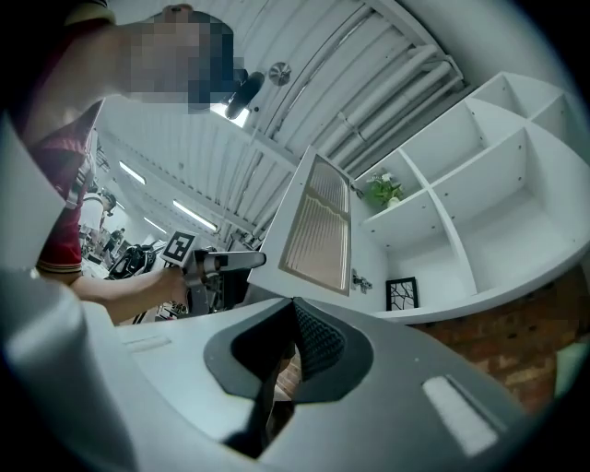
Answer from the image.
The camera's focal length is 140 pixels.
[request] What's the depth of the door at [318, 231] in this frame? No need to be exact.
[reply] 381 mm
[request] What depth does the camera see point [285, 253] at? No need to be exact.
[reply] 299 mm
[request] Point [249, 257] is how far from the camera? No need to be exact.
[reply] 223 mm
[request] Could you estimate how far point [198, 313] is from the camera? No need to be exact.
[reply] 176 mm
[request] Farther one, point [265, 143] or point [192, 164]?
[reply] Point [192, 164]
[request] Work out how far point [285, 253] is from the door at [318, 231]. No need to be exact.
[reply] 128 mm
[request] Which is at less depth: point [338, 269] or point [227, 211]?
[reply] Point [338, 269]
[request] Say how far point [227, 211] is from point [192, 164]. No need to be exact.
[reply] 1217 mm
